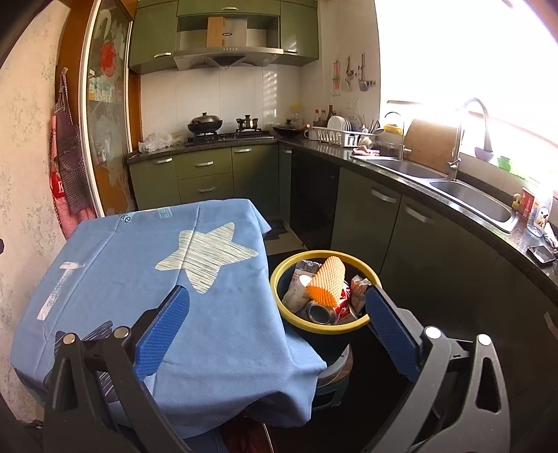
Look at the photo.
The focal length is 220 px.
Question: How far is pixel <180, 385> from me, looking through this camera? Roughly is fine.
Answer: The depth is 19 centimeters.

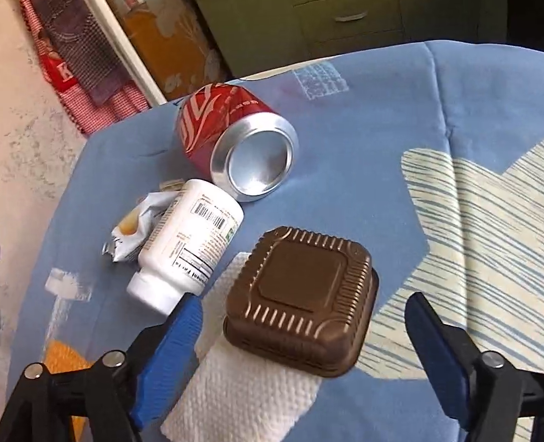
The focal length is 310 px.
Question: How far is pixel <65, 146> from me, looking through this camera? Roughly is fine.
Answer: The depth is 83 centimeters.

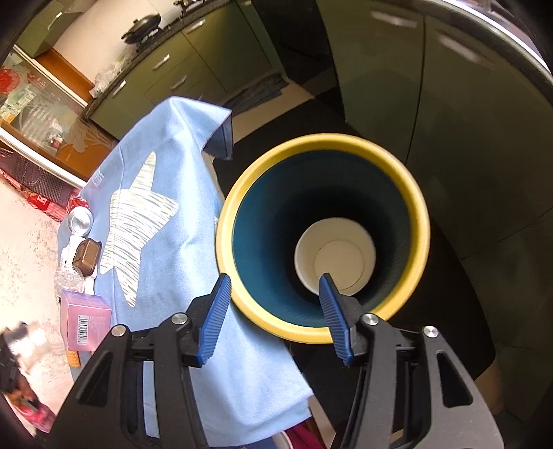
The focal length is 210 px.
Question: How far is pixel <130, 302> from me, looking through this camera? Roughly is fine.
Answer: The depth is 21 centimeters.

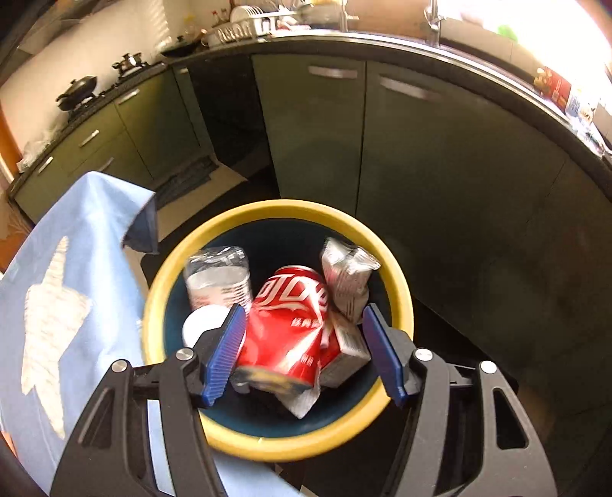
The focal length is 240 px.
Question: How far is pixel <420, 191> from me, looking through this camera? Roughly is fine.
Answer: The depth is 46 centimeters.

